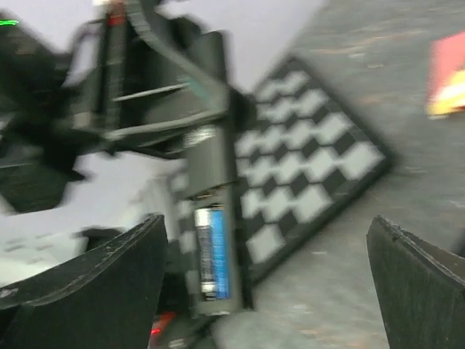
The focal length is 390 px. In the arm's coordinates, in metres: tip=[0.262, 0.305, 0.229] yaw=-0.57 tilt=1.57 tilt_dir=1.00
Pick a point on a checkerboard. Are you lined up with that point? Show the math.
Checkerboard: at (313, 157)
Where the gripper would land if lowered vertically: (453, 346)
Offset right in the image ≈ -0.092 m
Offset up in the image ≈ 0.226 m
Image right, in the arm's axes = (cos(yaw), sin(yaw)) = (cos(-0.57), sin(-0.57)) = (0.842, -0.540)
Image up, in the arm's axes = (-sin(yaw), cos(yaw)) = (0.540, 0.842)
Move = offset right × image right + offset up × image up = -0.092 × (0.842, -0.540) + 0.226 × (0.540, 0.842) = (0.045, 0.240) m
Target = tip + move = (0.262, 0.305) + (0.045, 0.240) = (0.307, 0.545) m
Length of the move = √(0.045² + 0.240²) = 0.244 m
Lined up (within 0.02 m)? 0.244 ≥ 0.02, so no
